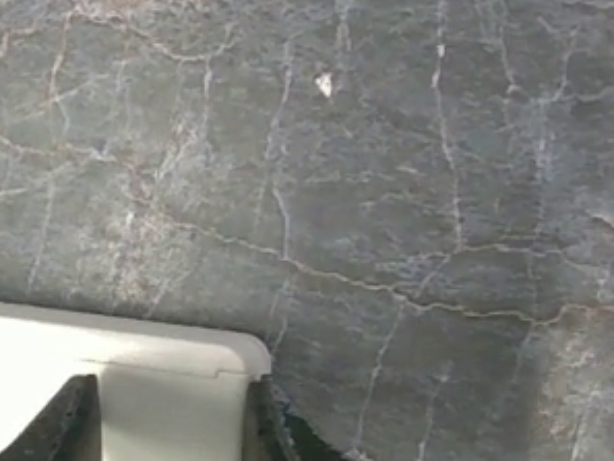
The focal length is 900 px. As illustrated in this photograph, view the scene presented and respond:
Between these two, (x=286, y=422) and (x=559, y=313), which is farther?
(x=559, y=313)

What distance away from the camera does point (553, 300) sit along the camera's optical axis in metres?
0.157

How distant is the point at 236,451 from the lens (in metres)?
0.146

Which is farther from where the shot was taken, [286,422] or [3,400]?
[3,400]

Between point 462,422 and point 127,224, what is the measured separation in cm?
7.1

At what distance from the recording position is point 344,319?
0.533 feet

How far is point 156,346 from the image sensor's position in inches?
5.79

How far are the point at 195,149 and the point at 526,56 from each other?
5.9 cm

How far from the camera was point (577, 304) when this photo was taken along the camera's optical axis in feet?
0.513

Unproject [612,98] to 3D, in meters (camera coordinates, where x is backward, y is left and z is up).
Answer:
(-0.155, -0.049, 0.021)

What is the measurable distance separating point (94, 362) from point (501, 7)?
0.298 ft

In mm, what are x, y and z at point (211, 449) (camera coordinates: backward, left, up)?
(-146, 16, -37)

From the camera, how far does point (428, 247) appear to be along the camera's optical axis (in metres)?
0.160

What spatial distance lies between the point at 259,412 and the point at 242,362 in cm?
2.1

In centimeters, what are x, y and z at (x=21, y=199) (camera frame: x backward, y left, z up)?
(-17.2, 5.7, 0.6)

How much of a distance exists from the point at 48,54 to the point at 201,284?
54mm

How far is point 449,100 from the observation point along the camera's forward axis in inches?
6.28

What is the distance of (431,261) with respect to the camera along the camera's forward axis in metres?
0.160

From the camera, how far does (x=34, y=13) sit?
0.562 ft

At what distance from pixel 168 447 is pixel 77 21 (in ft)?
0.271
